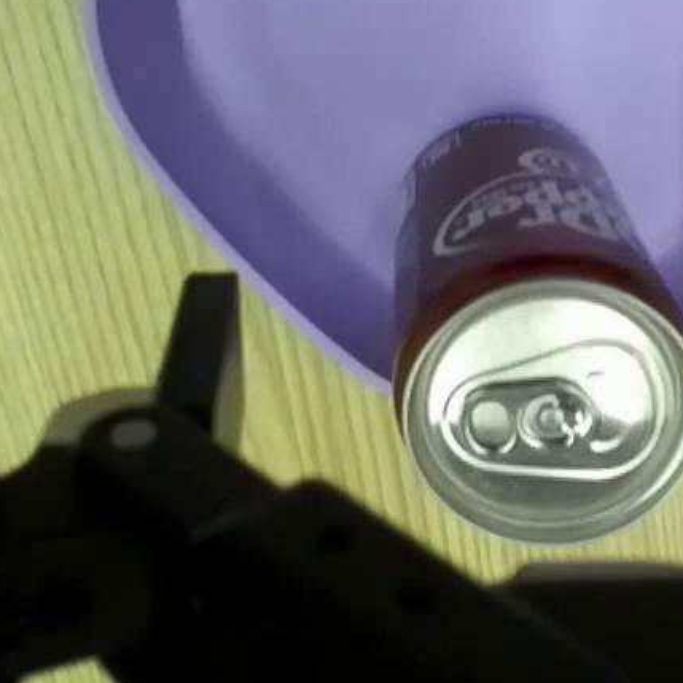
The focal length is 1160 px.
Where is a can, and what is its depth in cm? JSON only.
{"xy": [548, 363], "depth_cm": 20.5}
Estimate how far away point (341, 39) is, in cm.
29.7
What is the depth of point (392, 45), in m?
0.296
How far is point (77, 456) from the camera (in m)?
0.111
